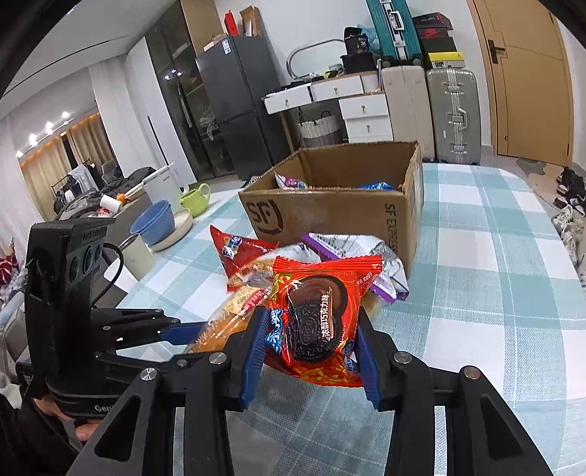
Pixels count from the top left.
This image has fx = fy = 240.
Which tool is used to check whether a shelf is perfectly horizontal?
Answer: A spirit level
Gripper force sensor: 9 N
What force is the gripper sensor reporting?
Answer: The gripper force sensor reports 9 N.
I want to know how far the cup near 136,253 is from the camera. A rough figure will do.
Answer: From the viewpoint of this photo, the cup near 136,253 is 0.6 m away.
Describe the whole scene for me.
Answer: A black gripper is in a room, over a table with a checked cloth in pale blue and white. Several shiny, colourful packets lie in front of an open brown box, and one is between the gripper's fingers. Behind the table are suitcases, white drawers, a tall dark cabinet and a wooden door.
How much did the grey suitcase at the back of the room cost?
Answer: I can't tell its price from a photo.
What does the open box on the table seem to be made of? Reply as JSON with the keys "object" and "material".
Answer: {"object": "open box", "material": "cardboard"}
For this image, determine the depth of the red Oreo packet near 315,327. A rough figure will do.
Answer: From where the picture was taken, the red Oreo packet near 315,327 is about 0.1 m away.
Compared with the green pot near 195,199, is the point at 240,439 farther from the camera? Reply YES or NO.
Answer: NO
